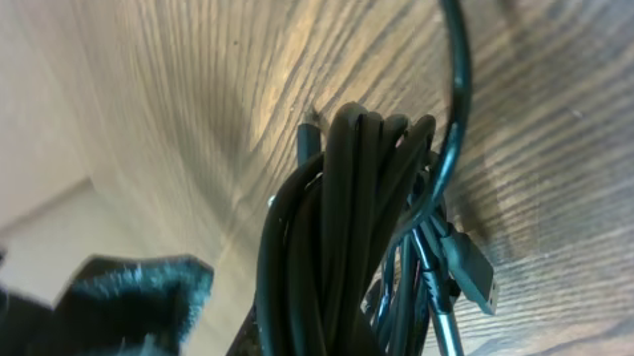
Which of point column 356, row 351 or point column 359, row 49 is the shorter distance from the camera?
point column 356, row 351
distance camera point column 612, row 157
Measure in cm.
11.4 centimetres
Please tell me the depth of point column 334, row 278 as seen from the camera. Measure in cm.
7.3 centimetres
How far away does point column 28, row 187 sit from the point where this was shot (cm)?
80.6 centimetres
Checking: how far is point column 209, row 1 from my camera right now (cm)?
20.4 centimetres
